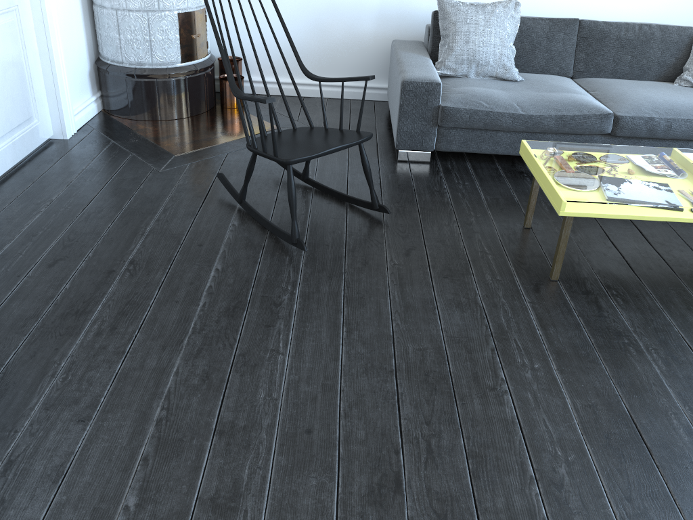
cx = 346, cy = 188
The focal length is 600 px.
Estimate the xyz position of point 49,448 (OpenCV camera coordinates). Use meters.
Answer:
(-0.79, 0.69, 1.58)

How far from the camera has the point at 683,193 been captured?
10259mm

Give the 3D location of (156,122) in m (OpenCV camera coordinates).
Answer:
(-1.21, -0.42, 3.79)

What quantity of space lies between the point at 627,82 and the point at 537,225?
1572mm

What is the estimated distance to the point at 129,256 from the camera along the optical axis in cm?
241

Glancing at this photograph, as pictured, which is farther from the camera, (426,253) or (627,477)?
(426,253)

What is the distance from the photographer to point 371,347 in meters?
2.00

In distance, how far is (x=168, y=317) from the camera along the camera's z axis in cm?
208

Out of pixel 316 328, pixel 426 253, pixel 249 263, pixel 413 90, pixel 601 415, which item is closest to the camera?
pixel 601 415

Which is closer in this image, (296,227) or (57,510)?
(57,510)

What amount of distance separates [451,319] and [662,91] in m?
2.35

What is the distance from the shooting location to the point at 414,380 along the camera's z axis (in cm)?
187

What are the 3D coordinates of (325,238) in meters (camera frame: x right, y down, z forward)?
(-0.09, 0.22, 2.61)

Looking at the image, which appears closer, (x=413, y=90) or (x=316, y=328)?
(x=316, y=328)

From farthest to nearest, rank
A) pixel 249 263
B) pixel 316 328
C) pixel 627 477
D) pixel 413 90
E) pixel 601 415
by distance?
pixel 413 90
pixel 249 263
pixel 316 328
pixel 601 415
pixel 627 477

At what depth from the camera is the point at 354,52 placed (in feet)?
14.1

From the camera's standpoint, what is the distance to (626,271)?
8.18 ft

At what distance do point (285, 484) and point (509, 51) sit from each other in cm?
285

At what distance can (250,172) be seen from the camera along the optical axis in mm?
2714

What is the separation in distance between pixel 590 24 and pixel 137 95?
2917 mm

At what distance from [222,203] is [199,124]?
1.09m

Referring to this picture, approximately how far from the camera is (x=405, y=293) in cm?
228

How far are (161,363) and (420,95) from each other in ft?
6.49
